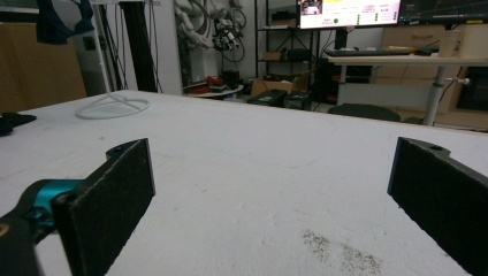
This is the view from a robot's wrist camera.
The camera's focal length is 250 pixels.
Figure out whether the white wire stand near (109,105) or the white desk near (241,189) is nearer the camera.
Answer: the white desk
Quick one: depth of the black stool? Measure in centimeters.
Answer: 117.0 cm
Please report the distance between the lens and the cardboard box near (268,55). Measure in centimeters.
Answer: 305.6 cm
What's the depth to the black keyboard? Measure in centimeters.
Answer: 141.2 cm
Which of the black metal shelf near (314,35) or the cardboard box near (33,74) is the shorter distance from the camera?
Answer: the cardboard box
